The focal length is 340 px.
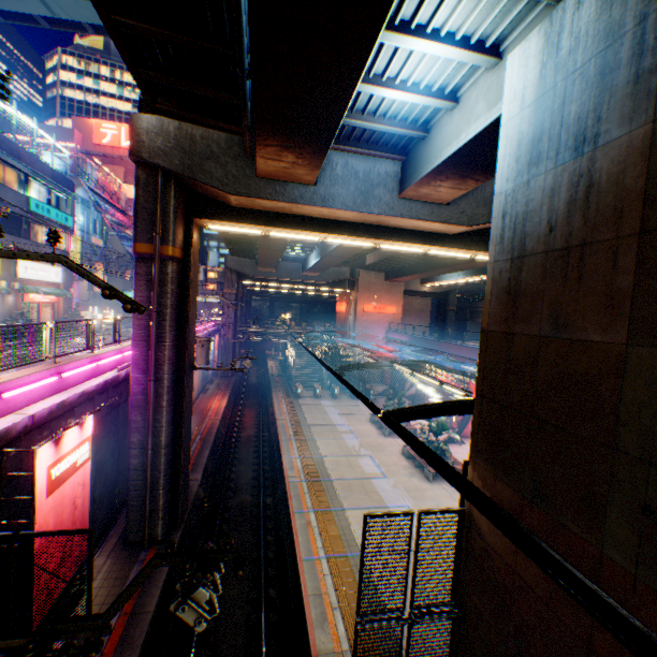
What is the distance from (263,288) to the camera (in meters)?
59.0

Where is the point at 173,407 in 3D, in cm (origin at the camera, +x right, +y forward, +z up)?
(-595, 1321, -304)

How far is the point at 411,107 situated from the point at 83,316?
32955 mm

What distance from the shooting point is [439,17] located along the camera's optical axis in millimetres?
7284

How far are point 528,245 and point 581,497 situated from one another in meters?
4.44

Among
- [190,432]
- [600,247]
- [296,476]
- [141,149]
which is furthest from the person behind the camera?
[296,476]

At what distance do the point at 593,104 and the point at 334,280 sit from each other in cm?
4039

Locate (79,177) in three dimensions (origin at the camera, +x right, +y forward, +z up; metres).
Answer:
(-29.14, 40.90, 17.66)

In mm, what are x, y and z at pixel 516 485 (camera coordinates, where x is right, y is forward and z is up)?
(3615, 6502, -3020)

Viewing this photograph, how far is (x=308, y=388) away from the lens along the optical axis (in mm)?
40914

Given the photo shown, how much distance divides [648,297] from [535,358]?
2.06 m

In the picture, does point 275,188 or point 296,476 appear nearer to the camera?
point 275,188

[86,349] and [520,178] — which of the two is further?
[86,349]

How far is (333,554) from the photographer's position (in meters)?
13.0

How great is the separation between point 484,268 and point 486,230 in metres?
20.2

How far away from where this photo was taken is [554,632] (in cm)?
550

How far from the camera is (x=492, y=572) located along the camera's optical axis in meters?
7.00

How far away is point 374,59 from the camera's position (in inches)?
338

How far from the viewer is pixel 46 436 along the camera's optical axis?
29.9 feet

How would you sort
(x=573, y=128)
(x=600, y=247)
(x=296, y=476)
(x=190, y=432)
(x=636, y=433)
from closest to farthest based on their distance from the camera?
(x=636, y=433)
(x=600, y=247)
(x=573, y=128)
(x=190, y=432)
(x=296, y=476)

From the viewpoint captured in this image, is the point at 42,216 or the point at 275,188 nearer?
the point at 275,188

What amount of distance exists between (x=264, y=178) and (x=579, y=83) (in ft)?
30.7

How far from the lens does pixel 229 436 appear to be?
27.4m
